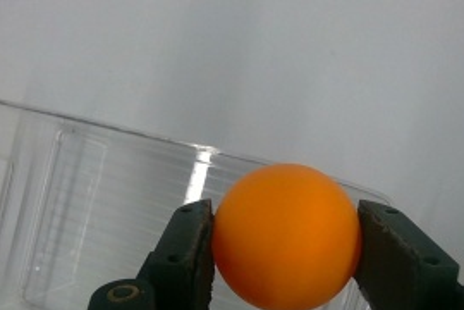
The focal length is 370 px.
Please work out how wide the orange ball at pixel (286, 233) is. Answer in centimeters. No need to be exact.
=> 3 centimeters or so.
